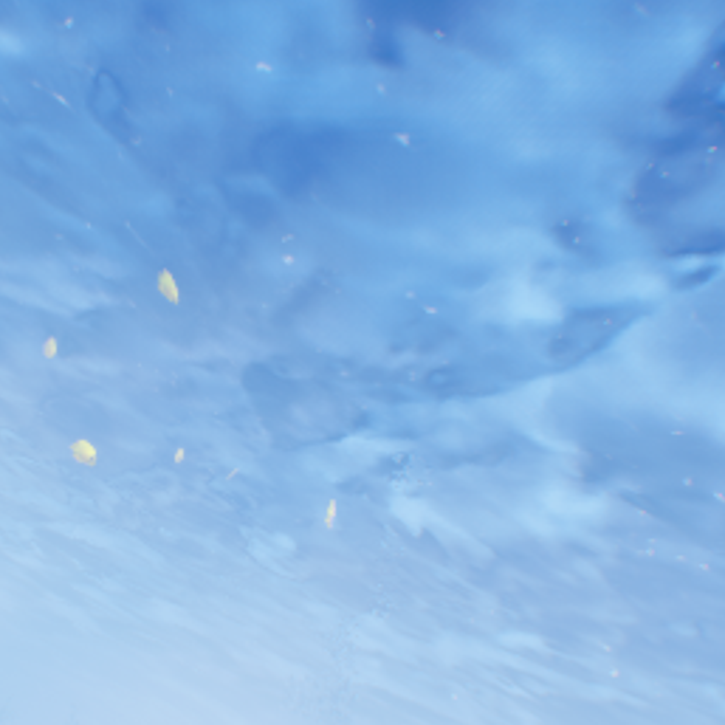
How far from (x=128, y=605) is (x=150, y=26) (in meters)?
33.0

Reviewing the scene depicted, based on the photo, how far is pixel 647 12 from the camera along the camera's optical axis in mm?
10045

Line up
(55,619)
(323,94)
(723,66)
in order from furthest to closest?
(55,619), (323,94), (723,66)

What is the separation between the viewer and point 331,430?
19.2m

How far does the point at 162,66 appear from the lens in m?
12.4

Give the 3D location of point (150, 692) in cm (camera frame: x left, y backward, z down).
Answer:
(1472, -5941, 2302)

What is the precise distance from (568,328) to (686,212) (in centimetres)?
276

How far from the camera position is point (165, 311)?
692 inches

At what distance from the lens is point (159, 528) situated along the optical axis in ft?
94.7

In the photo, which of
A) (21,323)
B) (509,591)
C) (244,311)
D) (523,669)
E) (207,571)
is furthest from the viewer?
(207,571)

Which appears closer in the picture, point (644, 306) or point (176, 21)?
point (176, 21)

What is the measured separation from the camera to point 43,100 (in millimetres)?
13689

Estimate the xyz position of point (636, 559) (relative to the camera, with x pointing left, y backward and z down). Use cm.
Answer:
(-521, -1927, 403)

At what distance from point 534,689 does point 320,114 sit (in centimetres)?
2135

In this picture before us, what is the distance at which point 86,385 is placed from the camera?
21.6m

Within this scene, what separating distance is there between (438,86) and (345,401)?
25.7 ft

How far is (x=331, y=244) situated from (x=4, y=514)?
2637cm

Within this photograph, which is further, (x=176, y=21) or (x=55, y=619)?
(x=55, y=619)

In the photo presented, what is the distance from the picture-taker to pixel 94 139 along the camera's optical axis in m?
14.1

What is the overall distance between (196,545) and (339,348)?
48.1ft

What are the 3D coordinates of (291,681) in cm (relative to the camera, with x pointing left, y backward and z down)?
(328, -3971, 1439)

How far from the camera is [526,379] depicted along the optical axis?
15.6 m

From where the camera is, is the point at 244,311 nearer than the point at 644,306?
No
